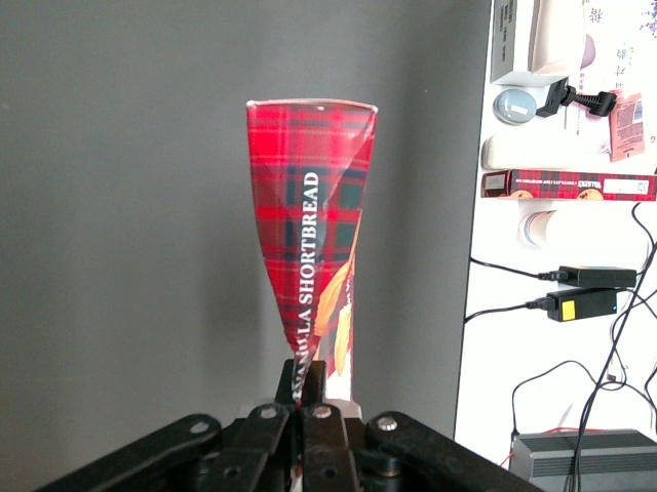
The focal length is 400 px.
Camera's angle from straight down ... 9 degrees
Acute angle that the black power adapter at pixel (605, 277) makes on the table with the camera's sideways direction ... 2 degrees
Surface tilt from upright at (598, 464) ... 89 degrees
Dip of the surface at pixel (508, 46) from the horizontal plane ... 77 degrees
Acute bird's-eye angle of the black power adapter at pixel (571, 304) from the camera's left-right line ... 5 degrees
